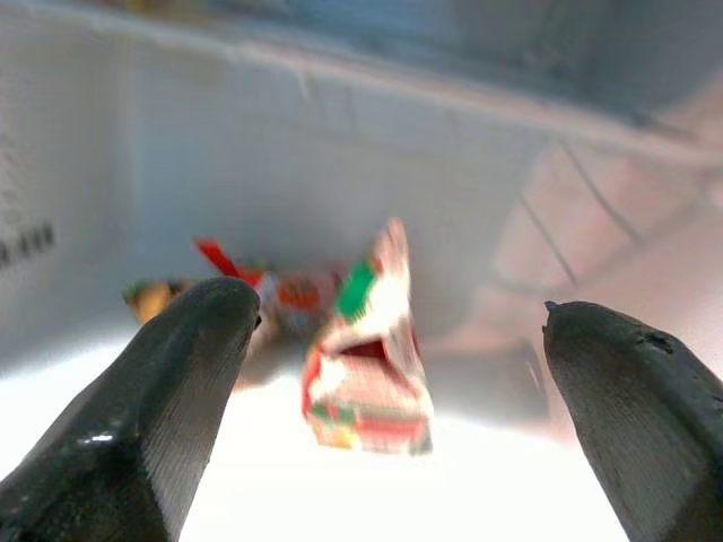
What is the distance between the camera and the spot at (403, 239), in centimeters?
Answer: 24.0 centimeters
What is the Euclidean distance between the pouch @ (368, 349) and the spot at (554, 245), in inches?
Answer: 6.0 inches
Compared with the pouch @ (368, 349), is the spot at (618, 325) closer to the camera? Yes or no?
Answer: Yes
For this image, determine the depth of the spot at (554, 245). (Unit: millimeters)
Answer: 295 millimeters
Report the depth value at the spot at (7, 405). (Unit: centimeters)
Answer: 22.6 centimeters
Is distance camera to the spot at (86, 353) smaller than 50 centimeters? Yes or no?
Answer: Yes
